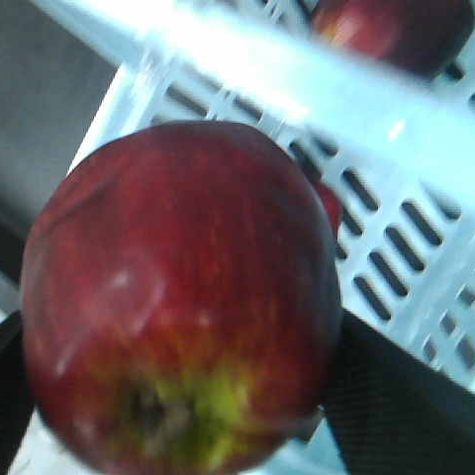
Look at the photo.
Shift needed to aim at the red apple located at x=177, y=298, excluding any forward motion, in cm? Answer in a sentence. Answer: Jog 0 centimeters left and 3 centimeters up.
